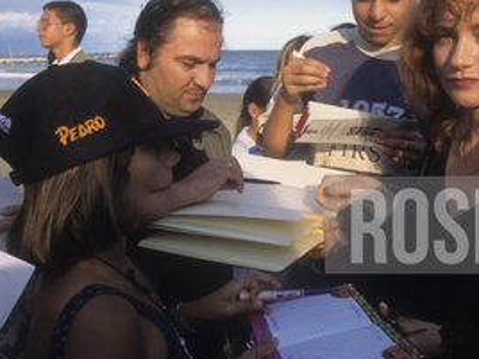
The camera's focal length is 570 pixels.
The necklace at pixel x=133, y=281 lies at roughly 70.3 cm from the camera.
A string stretched from the necklace at pixel x=133, y=281 to the pen at pixel x=295, y=293 would measure 21.1 cm.
The scene depth at the black baseball cap at pixel x=79, y=120 is 64.7 cm.
The scene depth at the pen at pixel x=295, y=293 is 75.6 cm.
